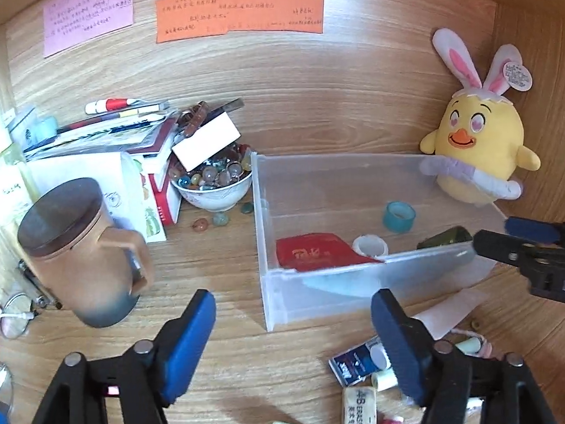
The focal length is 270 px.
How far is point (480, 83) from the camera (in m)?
0.295
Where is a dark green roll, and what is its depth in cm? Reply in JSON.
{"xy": [446, 237], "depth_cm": 23.6}
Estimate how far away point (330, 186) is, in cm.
31.6
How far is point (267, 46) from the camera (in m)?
0.277
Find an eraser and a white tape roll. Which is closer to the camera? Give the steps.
Eraser: at (359, 412), depth ≈ 14.9 cm
White tape roll: at (370, 246), depth ≈ 25.0 cm
Comparison: 14.9 < 25.0
Closer: eraser
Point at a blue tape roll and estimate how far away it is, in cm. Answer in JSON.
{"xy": [399, 216], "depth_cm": 30.7}
